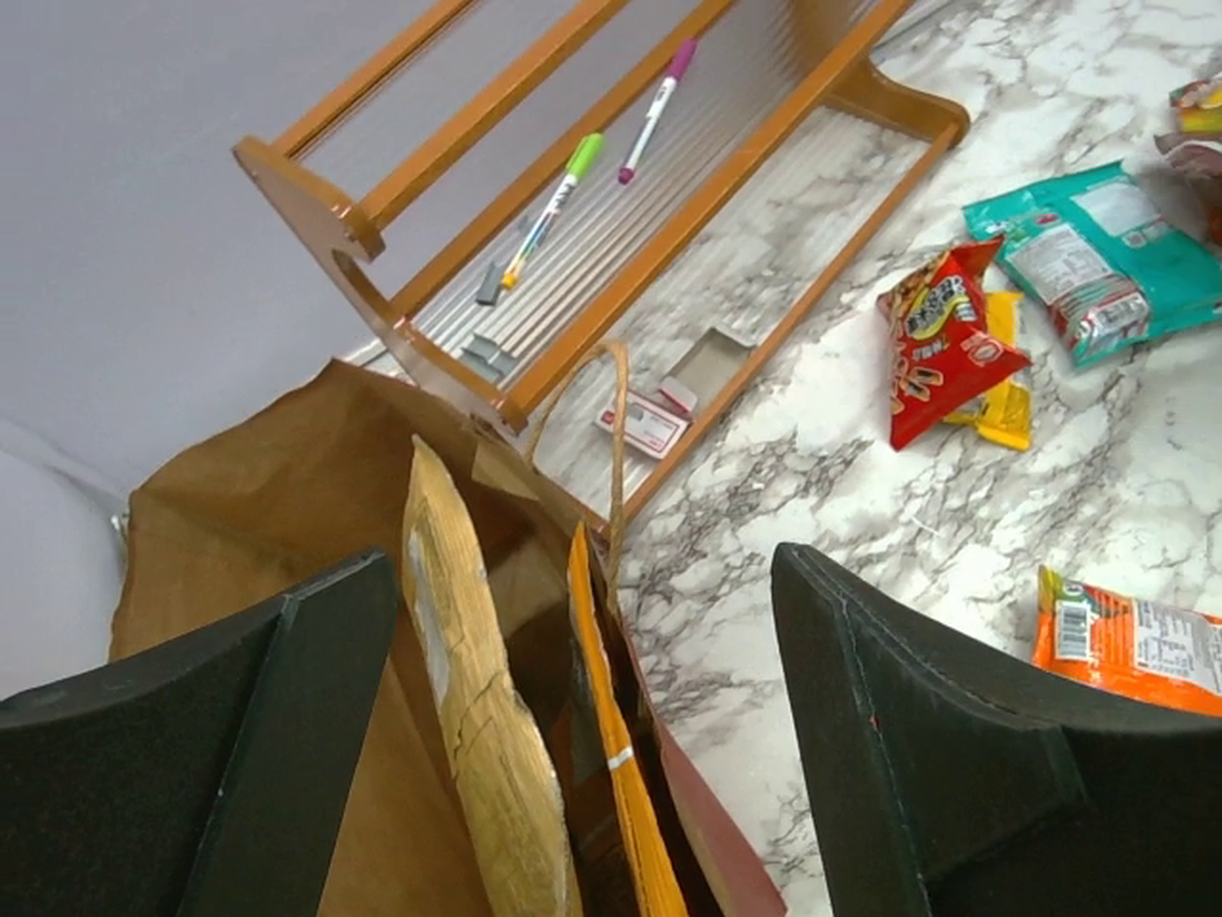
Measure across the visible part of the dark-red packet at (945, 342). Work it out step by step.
Real span ≈ 10.3 cm
Opposite edges: (928, 263), (960, 406)
Span in the image = √((960 - 928)² + (406 - 263)²) = 147 px
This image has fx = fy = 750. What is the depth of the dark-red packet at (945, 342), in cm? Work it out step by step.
Depth = focal length · real span / span in the image = 750 · 10.3 / 147 = 52.6 cm
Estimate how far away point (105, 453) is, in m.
0.66
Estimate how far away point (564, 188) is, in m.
0.52
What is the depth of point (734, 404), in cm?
60.1
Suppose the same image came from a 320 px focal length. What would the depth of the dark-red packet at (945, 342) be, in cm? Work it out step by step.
Depth = focal length · real span / span in the image = 320 · 10.3 / 147 = 22.4 cm
